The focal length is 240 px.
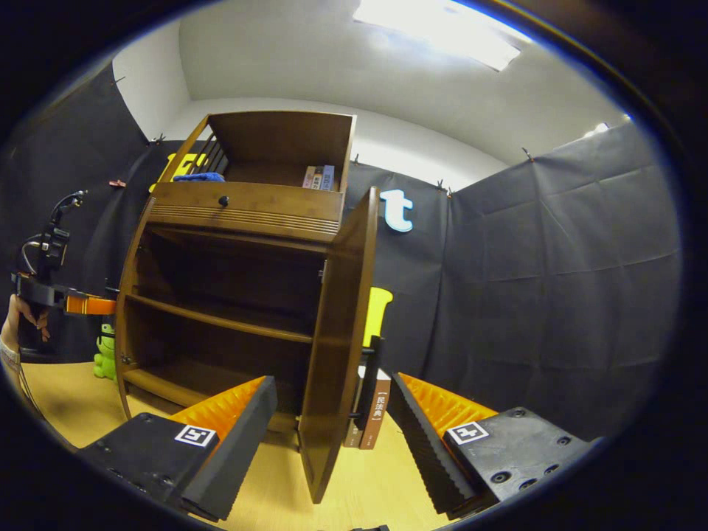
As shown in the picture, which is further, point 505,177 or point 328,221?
point 505,177

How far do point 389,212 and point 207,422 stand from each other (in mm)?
1225

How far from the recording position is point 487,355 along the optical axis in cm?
77.6

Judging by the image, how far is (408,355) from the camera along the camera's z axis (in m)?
1.084

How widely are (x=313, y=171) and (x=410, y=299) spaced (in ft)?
2.637

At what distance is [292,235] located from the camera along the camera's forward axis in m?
0.504

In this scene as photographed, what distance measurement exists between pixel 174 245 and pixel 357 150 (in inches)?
53.50

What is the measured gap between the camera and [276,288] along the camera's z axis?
81.0 centimetres

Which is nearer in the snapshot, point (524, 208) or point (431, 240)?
point (524, 208)

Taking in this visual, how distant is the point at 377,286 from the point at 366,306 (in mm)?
915

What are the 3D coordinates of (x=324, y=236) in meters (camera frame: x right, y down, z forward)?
(-0.064, -0.073, 0.513)

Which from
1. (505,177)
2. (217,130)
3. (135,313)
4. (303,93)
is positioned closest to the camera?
(135,313)

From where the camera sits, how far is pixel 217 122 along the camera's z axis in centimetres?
66.3

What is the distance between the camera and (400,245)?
46.67 inches

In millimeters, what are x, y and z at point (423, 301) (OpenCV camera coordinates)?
(358, 204, 1153)

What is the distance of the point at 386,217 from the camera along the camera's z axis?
1189mm

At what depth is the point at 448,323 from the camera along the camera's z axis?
1041mm

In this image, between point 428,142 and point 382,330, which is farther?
point 428,142

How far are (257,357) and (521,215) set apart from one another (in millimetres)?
1235

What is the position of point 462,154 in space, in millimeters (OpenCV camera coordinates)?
(1091, -1225, 1901)

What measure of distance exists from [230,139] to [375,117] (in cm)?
159.3

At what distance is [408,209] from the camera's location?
4.092 ft

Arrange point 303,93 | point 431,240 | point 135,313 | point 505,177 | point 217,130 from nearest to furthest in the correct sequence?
1. point 135,313
2. point 217,130
3. point 505,177
4. point 431,240
5. point 303,93
